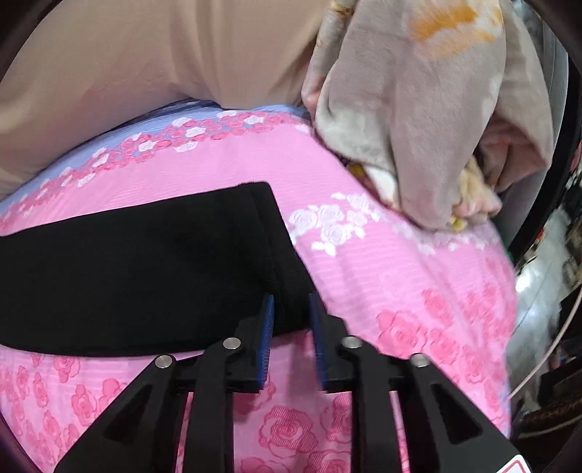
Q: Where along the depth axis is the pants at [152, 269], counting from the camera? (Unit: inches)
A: 5.4 in
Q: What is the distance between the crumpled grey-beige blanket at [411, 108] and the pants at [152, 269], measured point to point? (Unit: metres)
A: 0.314 m
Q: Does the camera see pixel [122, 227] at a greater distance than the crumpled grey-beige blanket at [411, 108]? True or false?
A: false
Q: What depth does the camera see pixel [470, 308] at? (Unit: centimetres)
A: 19.6 cm
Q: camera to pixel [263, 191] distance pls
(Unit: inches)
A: 7.5 in
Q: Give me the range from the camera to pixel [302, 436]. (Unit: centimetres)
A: 8.9 cm
